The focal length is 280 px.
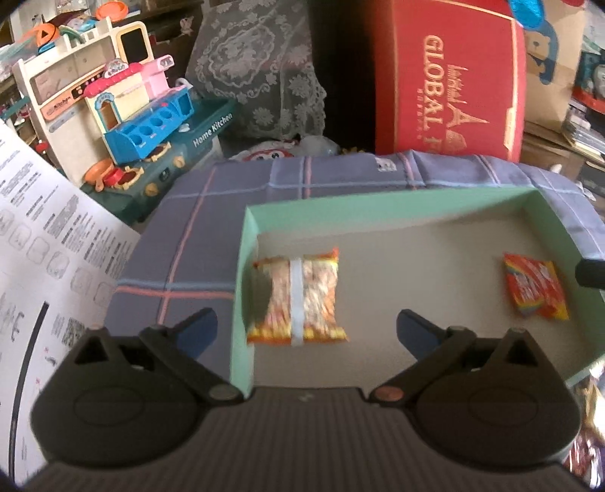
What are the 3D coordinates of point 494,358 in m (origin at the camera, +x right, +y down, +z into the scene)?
(0.057, 0.035, 0.065)

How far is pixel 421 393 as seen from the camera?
5.9 cm

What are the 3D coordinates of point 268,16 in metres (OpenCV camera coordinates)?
(-0.121, -0.750, 0.703)

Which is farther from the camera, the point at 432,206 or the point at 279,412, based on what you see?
the point at 432,206

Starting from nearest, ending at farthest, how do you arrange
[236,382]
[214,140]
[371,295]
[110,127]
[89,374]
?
[89,374] → [236,382] → [371,295] → [110,127] → [214,140]

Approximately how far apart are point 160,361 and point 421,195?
0.292 meters

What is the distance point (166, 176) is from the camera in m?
0.596

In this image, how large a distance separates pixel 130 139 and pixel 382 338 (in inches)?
25.29

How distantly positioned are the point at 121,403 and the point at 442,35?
64.0 cm

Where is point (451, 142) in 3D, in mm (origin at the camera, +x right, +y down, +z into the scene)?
(305, -207, 501)

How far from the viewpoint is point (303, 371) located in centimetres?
23.1

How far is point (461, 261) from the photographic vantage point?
287 mm

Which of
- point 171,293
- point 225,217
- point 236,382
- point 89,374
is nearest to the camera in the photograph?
point 89,374

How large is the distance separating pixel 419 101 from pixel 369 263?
385 millimetres

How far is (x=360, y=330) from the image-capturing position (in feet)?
0.820

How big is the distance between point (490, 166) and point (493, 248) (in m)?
0.198

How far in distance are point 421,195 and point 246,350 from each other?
239 mm

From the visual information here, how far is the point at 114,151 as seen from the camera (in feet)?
1.815

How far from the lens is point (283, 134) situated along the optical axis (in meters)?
0.899

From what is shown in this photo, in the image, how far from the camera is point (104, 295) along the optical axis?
0.351 metres

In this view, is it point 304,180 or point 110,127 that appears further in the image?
point 110,127

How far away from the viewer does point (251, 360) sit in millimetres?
231

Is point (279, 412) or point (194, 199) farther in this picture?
point (194, 199)
